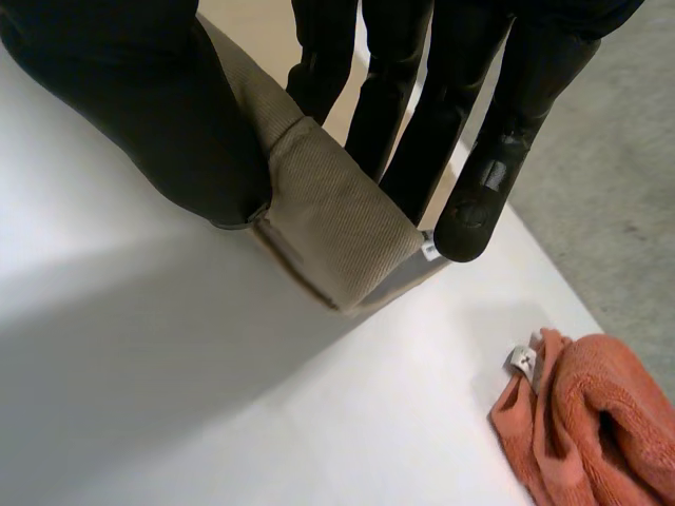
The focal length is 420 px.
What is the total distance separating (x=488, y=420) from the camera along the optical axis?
282mm

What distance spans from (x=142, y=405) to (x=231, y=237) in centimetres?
9.5

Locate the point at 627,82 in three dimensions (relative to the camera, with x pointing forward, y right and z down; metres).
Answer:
(0.516, 0.368, -0.210)

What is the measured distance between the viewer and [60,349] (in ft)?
0.481

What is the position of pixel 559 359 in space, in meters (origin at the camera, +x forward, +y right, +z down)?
(0.342, 0.187, 0.092)

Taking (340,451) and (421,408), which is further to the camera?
(421,408)

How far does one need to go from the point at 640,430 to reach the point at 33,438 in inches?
11.83

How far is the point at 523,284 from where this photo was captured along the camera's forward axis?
473mm

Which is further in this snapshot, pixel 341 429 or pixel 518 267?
pixel 518 267

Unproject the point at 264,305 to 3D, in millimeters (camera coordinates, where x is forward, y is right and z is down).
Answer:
(213, -35, 28)

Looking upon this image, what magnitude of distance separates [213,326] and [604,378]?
0.786 feet

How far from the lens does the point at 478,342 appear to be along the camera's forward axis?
1.081 ft

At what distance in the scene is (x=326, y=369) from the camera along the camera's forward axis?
0.714 ft

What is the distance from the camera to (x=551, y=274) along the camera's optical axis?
575 millimetres

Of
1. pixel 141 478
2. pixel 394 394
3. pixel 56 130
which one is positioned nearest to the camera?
pixel 141 478

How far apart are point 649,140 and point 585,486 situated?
0.465 meters

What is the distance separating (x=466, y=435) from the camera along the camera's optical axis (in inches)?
10.20

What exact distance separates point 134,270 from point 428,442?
0.597 feet

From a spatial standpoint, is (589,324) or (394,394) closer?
(394,394)

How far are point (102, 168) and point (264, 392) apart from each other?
0.422 ft

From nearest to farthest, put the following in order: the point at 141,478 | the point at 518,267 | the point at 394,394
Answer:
the point at 141,478 → the point at 394,394 → the point at 518,267

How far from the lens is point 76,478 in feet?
0.434

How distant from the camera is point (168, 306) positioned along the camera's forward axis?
17.9 cm
